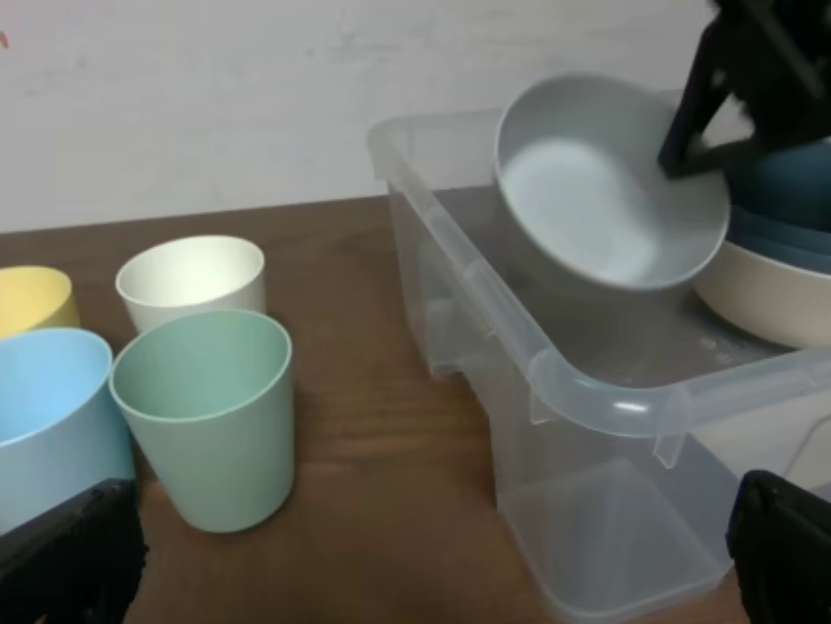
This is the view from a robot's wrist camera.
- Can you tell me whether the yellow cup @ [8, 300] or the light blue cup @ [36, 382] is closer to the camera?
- the light blue cup
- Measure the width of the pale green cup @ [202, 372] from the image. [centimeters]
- My estimate is 6.7 centimeters.
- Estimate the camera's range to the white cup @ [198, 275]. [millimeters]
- Roughly 365 millimeters from the viewpoint.
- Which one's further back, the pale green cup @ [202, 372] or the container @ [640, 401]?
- I think the pale green cup.
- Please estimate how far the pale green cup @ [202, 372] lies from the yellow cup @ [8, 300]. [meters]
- Looks like 0.126 meters.
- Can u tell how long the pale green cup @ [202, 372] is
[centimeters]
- 10.1 centimeters, roughly.
